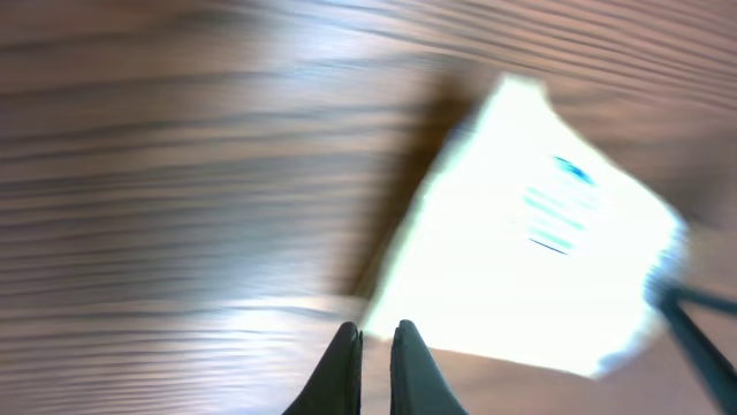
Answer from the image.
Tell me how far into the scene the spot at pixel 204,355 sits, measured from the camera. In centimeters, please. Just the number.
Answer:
17.9
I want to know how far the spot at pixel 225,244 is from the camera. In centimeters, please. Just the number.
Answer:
15.9
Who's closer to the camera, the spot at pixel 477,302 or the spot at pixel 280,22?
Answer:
spot at pixel 280,22
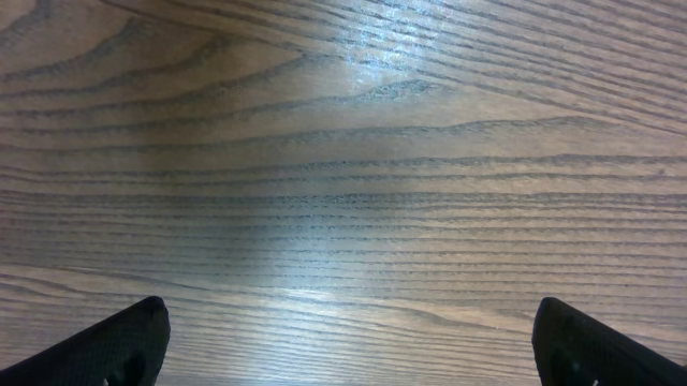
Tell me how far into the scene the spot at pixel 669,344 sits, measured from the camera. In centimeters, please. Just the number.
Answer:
24.2
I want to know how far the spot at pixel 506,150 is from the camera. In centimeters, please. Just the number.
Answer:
16.7
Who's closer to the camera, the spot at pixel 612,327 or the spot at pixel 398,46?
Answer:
spot at pixel 398,46
